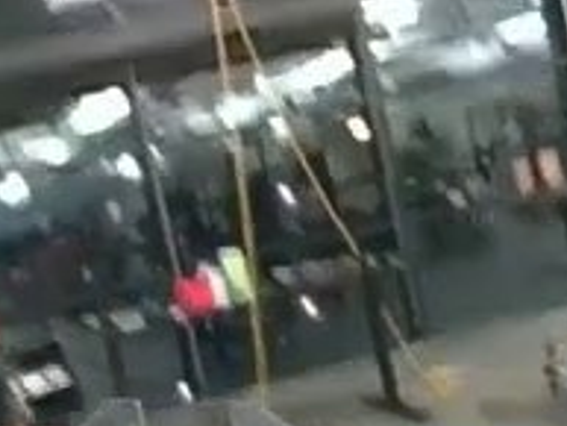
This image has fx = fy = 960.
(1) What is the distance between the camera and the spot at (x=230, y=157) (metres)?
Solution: 5.295 m
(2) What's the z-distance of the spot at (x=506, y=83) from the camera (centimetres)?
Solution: 580.7 cm
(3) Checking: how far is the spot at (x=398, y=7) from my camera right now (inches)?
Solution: 222.2 in
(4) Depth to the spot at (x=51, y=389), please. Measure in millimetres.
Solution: 655 mm
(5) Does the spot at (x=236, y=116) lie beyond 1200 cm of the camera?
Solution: nope
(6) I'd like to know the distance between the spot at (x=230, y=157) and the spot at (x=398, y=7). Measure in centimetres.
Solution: 129.2 cm
